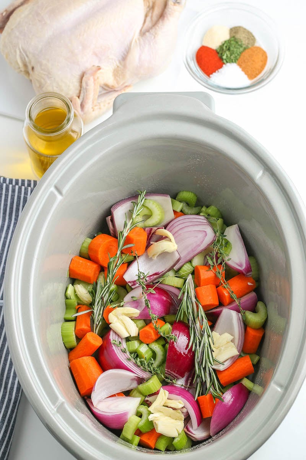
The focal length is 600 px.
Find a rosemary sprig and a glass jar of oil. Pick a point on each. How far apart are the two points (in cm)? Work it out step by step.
Rosemary sprig: pixel (113, 266), depth ≈ 60.2 cm
Glass jar of oil: pixel (50, 129), depth ≈ 66.1 cm
Difference across the image ≈ 16.4 cm
Depth difference = 66.1 - 60.2 = 5.9 cm
Straight-line distance = √(difference across the image² + depth difference²) = √(16.4² + 5.9²) = 17.4 cm
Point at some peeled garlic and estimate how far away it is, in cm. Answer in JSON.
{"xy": [124, 321], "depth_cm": 58.3}
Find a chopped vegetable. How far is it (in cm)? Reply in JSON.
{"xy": [85, 373], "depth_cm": 57.0}
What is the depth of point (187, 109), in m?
0.574
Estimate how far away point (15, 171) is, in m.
0.746
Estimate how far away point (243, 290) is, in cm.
61.6
